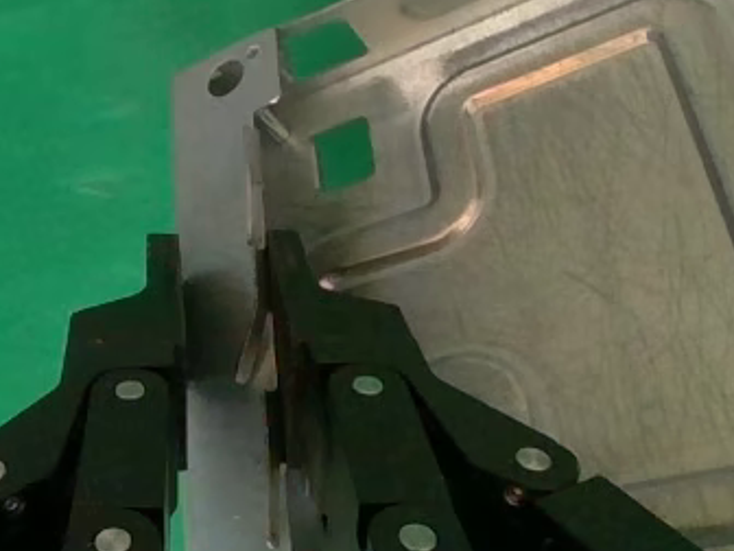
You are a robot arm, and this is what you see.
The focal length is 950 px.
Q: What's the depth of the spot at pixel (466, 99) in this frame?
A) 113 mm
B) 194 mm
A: B
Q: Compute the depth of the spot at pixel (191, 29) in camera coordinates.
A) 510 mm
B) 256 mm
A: B
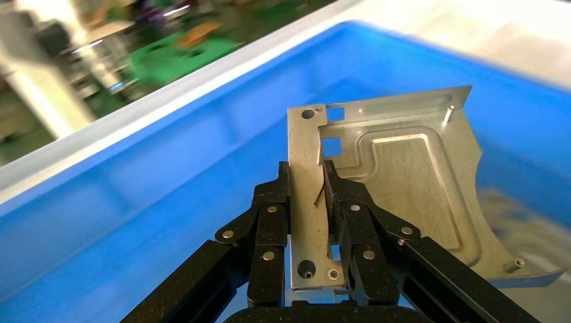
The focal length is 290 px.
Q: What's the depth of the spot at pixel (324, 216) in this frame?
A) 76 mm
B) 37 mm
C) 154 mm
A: C
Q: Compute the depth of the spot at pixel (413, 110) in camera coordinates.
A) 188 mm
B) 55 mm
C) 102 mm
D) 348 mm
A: A
